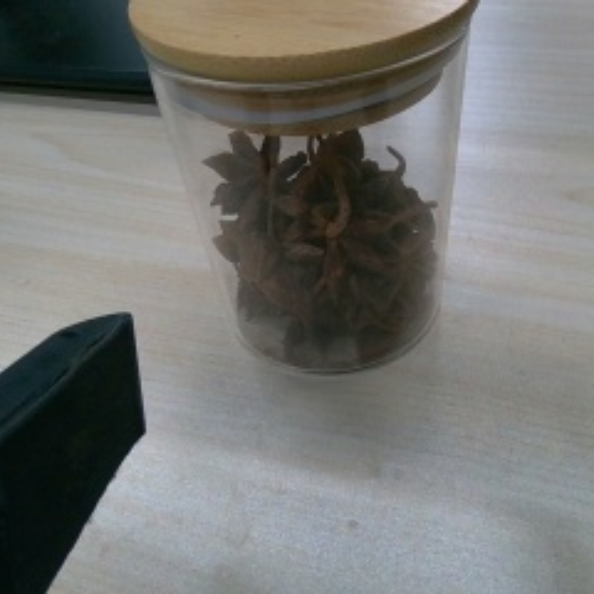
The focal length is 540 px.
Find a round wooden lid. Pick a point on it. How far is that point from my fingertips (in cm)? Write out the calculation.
Where the fingertips would meet: pixel (375, 328), depth ≈ 11.2 cm
Round wooden lid: pixel (226, 40), depth ≈ 8.7 cm
Ahead = object depth - fingertip depth = 8.7 - 11.2 = -2.5 cm
Right of the fingertips ≈ -2.6 cm
Down from the fingertips ≈ -4.8 cm
Distance = sqrt(ahead^2 + right^2 + down^2) = sqrt((-2.5)^2 + (-2.6)^2 + (-4.8)^2) = 6.0 cm
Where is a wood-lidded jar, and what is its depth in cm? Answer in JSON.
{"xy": [305, 85], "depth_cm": 8.6}
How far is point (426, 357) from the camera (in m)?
0.147
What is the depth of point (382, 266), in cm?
12.1
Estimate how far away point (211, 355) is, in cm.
15.2
